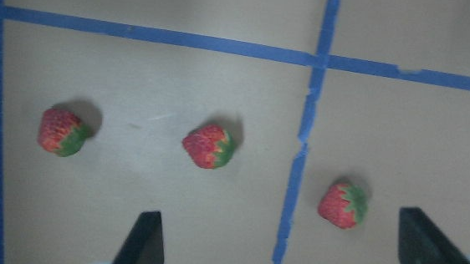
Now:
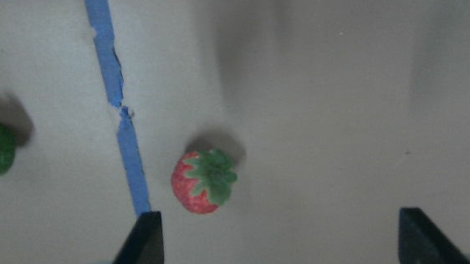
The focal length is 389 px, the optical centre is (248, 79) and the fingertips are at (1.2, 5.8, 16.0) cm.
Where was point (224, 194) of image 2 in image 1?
[362, 217]
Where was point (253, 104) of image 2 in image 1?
[389, 163]
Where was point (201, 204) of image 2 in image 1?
[347, 219]
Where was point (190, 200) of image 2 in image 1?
[340, 214]
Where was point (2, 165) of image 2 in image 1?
[228, 160]
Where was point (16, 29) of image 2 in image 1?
[263, 79]
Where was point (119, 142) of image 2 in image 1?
[292, 164]
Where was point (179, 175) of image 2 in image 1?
[335, 196]
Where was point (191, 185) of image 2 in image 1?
[345, 204]
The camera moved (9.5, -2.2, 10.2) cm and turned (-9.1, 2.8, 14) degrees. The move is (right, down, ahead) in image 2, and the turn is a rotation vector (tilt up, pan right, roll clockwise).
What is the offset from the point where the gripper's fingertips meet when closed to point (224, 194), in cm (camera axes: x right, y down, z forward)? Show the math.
In image 1: (362, 217)
Lens distortion: small
Corrected for the turn = (362, 217) rotated by (9.1, -2.8, -14) degrees = (359, 122)
Shift in x = 359 - 224 = 135 px
Pixels from centre = 359 - 248 = 111 px
Depth = (focal length × move right - pixels from centre × move ahead) / shift = (389 × 9.5 - 111 × 10.2) / 135 = (3695.5 - 1132.2) / 135 = 2563.3 / 135 = 19.0 cm
Right of the camera = (x - centre x) × depth / focal length = (224 - 248) × 19.0 / 389 = -1.2 cm
Down from the camera = (y - centre y) × depth / focal length = (194 - 79) × 19.0 / 389 = 5.6 cm
Offset = (right, down, depth) - fingertips = (-1.2, 5.6, 19.0) - (1.2, 5.8, 16.0) = (-2.4, -0.2, 3.0) cm
Between the fingers? no
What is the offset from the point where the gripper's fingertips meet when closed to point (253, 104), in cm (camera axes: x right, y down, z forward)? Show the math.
In image 1: (389, 163)
Lens distortion: small
Corrected for the turn = (389, 163) rotated by (9.1, -2.8, -14) degrees = (374, 67)
Shift in x = 374 - 253 = 121 px
Pixels from centre = 374 - 248 = 126 px
Depth = (focal length × move right - pixels from centre × move ahead) / shift = (389 × 9.5 - 126 × 10.2) / 121 = (3695.5 - 1285.2) / 121 = 2410.3 / 121 = 19.9 cm
Right of the camera = (x - centre x) × depth / focal length = (253 - 248) × 19.9 / 389 = 0.3 cm
Down from the camera = (y - centre y) × depth / focal length = (104 - 79) × 19.9 / 389 = 1.3 cm
Offset = (right, down, depth) - fingertips = (0.3, 1.3, 19.9) - (1.2, 5.8, 16.0) = (-0.9, -4.5, 3.9) cm
Between the fingers? no
